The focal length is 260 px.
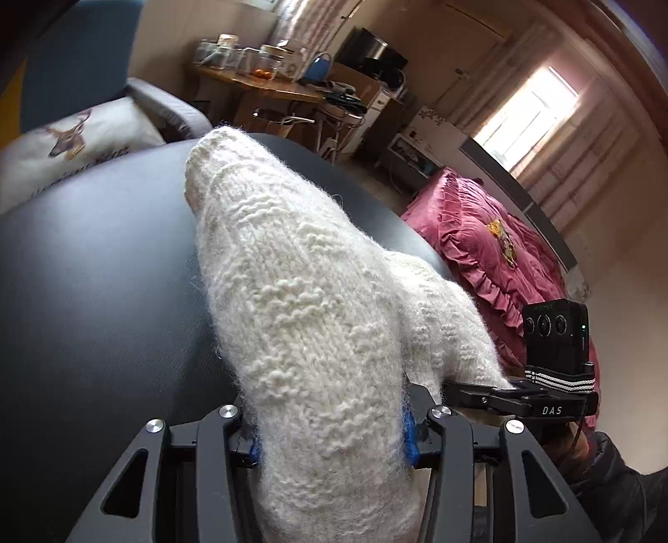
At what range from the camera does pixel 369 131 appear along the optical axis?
7.085ft

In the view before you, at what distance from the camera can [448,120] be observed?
6.921 feet

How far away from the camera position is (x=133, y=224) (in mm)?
211

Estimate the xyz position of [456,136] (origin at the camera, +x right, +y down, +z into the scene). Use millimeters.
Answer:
(1221, -1383, 2124)

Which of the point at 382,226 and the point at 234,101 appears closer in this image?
the point at 382,226

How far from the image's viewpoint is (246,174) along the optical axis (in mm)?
107

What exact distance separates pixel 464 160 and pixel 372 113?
3.545 ft

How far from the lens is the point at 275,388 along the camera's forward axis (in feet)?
0.247

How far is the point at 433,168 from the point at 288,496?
8.629ft

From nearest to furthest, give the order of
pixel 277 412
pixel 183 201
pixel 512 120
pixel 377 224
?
pixel 277 412 < pixel 183 201 < pixel 377 224 < pixel 512 120

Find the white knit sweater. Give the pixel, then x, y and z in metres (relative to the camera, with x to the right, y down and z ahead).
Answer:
(305,318), at (-0.010, 0.015, 0.083)

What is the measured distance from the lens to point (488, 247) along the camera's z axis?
2.593 feet

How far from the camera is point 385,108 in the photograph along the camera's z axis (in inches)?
85.24

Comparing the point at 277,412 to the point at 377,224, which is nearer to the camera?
the point at 277,412

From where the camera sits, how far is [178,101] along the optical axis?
46.3 centimetres

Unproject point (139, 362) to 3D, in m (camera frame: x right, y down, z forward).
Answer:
(-0.149, 0.066, 0.145)

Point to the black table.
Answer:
[91,301]

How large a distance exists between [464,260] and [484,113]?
2203 mm

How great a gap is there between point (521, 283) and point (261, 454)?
3.511ft
